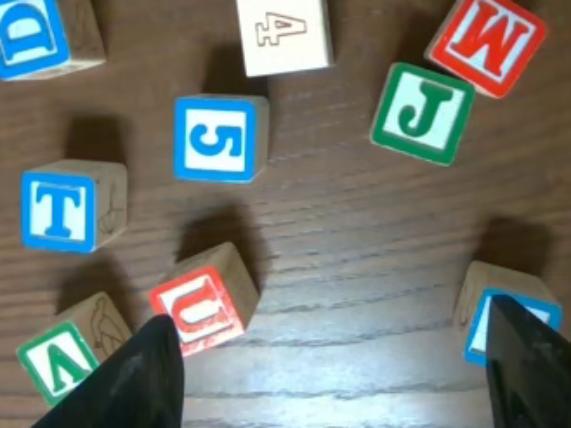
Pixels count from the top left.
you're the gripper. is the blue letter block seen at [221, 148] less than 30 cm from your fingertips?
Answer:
Yes.
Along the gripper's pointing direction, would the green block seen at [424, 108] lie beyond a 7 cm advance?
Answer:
Yes.
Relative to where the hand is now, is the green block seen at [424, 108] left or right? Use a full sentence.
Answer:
To bring the tool in line with the green block seen at [424, 108], nudge it right.
